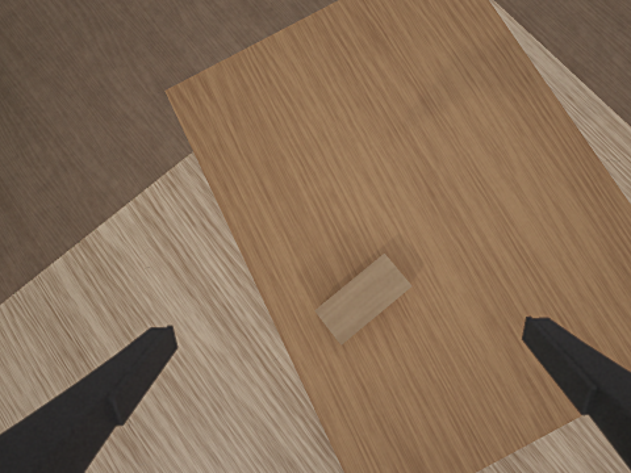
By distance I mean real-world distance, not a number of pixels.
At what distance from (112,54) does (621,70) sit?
160.0cm

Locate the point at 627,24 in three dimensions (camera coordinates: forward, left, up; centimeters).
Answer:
(91.3, -94.5, 64.1)

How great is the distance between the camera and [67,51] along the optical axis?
3.921 feet

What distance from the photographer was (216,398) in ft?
0.718

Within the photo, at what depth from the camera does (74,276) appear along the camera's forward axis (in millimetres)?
247

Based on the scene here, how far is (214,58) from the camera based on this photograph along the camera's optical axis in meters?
1.107

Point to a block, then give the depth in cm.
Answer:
[363,298], 19.6 cm

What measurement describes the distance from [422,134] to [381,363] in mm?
154

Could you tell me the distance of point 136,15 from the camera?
1.177 meters

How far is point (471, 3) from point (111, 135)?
1.182 metres

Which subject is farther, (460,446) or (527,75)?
(527,75)

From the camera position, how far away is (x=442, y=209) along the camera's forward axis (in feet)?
0.693

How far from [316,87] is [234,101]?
0.197ft

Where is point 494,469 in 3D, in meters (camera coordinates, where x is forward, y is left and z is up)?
(0.187, -0.107, -0.138)

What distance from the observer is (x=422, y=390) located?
7.78 inches

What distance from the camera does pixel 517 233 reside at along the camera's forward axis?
0.201 meters
